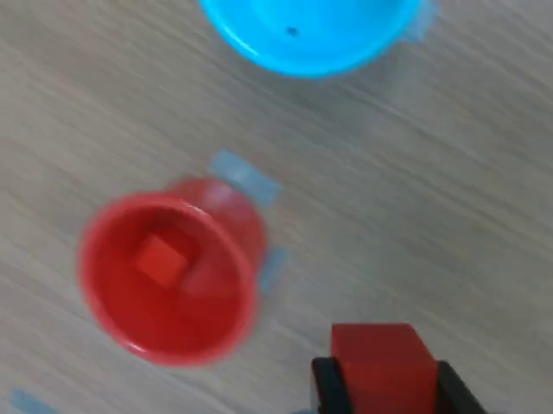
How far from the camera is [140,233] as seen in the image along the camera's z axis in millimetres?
326

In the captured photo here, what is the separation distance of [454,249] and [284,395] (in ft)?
0.503

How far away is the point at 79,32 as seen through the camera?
0.317 meters

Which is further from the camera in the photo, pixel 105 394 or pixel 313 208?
pixel 105 394

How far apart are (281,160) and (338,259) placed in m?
0.071

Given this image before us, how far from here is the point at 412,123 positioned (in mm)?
296

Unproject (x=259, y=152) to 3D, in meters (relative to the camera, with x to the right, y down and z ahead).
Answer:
(-0.010, -0.034, 0.318)

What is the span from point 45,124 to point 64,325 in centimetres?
14.5

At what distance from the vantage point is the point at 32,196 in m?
0.356

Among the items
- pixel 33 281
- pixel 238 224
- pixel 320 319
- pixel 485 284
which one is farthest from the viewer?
pixel 33 281

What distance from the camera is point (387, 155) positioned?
0.997 feet

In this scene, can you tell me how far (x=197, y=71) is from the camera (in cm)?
31.0

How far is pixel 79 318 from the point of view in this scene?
0.379 m

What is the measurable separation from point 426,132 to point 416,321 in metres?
0.118

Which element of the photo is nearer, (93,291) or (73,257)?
(93,291)

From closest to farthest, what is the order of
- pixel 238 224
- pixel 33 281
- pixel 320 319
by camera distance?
pixel 238 224 < pixel 320 319 < pixel 33 281

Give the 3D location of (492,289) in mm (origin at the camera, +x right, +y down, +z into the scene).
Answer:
(128, 48, 316)

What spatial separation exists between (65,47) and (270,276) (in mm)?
188

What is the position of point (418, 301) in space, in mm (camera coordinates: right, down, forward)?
(88, 57, 327)

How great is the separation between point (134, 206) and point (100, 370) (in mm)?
186

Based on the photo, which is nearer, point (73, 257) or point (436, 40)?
point (436, 40)

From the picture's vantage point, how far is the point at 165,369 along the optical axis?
14.88 inches

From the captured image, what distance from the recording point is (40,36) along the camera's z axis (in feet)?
1.058
